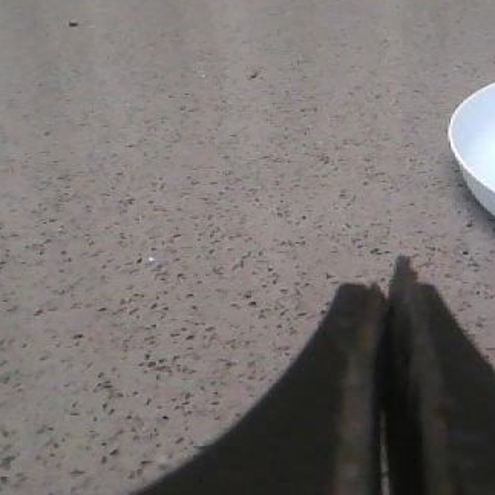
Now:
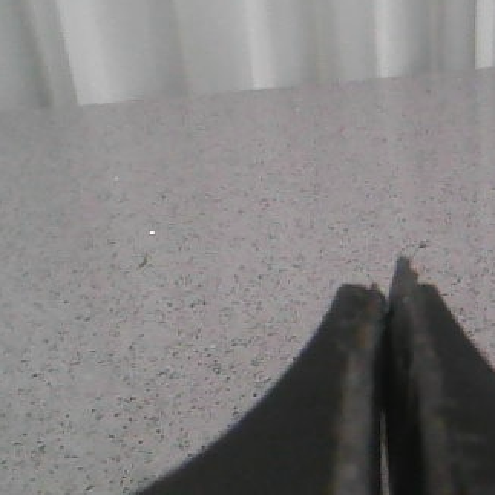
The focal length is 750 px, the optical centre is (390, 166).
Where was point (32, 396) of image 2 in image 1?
[127, 160]
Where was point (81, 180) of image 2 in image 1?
[198, 13]
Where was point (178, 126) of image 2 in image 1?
out of view
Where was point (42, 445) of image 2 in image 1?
[131, 198]
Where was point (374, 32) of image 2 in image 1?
out of view
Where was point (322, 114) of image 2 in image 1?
out of view
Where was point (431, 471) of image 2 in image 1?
on the gripper
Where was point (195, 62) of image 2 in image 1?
out of view
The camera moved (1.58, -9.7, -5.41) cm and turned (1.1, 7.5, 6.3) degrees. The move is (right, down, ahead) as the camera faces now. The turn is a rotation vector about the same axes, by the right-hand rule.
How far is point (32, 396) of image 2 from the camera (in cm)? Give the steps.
Match in image 1: (127, 160)
Lens distortion: small
Corrected for the turn = (127, 160) rotated by (-1.1, -7.5, -6.3) degrees = (13, 211)
Shift in y = 211 - 396 = -185 px
Pixels from centre = 211 - 166 = 45 px
Depth = (focal length * move down - pixels from centre * move ahead) / shift = (750 * (-9.7) - 45 * (-5.41)) / (-185) = (-7275 - (-243.45)) / (-185) = -7031.55 / (-185) = 38.0 cm
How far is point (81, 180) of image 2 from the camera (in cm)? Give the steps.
Match in image 1: (198, 13)
Lens distortion: small
Corrected for the turn = (198, 13) rotated by (-1.1, -7.5, -6.3) degrees = (74, 50)
Shift in y = 50 - 180 = -130 px
Pixels from centre = 50 - 166 = -116 px
Depth = (focal length * move down - pixels from centre * move ahead) / shift = (750 * (-9.7) - (-116) * (-5.41)) / (-130) = (-7275 - 627.56) / (-130) = -7902.56 / (-130) = 60.8 cm
